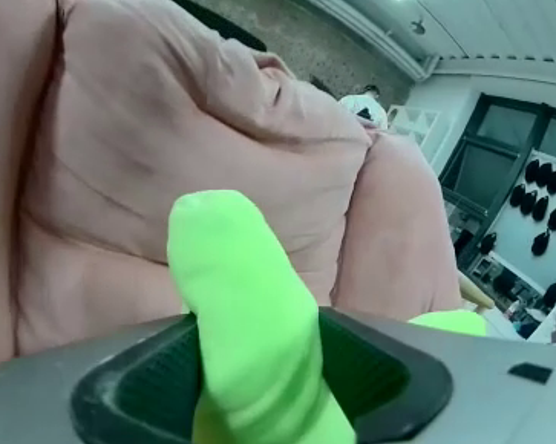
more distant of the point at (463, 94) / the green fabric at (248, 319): the point at (463, 94)
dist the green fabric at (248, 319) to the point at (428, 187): 33.5 cm
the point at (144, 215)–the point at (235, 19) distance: 333.4 cm
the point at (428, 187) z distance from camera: 31.4 cm
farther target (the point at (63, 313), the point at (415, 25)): the point at (415, 25)
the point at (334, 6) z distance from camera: 214.8 cm
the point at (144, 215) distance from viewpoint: 15.5 cm
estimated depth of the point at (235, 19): 224.6 cm
